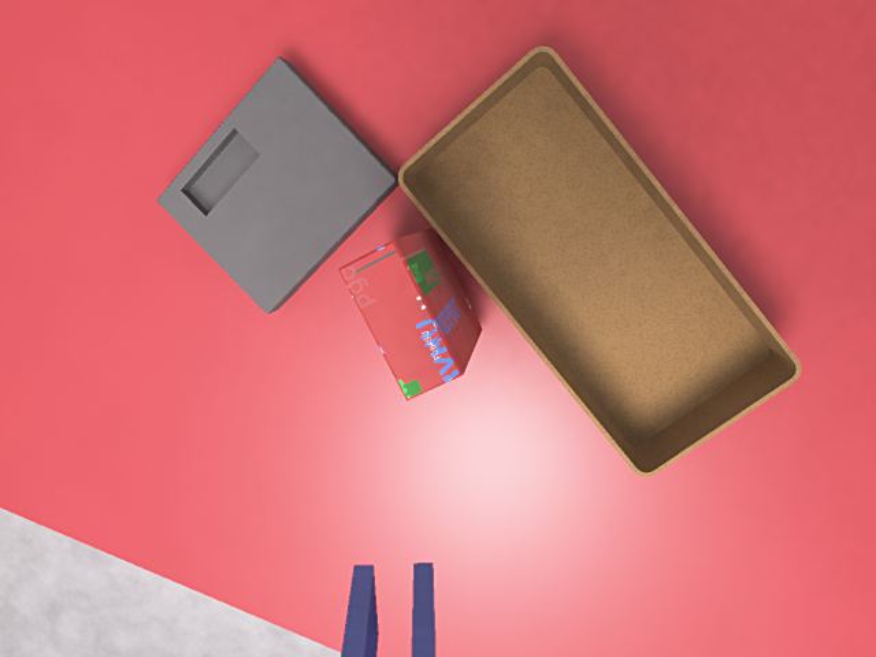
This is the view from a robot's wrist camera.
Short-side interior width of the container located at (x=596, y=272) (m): 0.065
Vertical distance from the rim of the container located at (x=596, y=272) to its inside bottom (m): 0.027
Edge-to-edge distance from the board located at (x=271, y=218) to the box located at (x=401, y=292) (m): 0.016
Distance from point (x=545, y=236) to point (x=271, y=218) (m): 0.108
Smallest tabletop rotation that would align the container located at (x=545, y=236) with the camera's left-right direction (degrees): 50
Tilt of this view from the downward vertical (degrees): 14
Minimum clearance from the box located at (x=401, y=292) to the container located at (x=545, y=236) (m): 0.005
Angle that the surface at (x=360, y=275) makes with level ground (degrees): 0
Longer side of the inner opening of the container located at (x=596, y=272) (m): 0.141
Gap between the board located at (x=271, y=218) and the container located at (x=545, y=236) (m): 0.004
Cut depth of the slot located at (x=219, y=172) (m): 0.006
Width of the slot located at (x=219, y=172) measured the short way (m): 0.014
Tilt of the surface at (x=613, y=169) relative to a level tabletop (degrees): 1
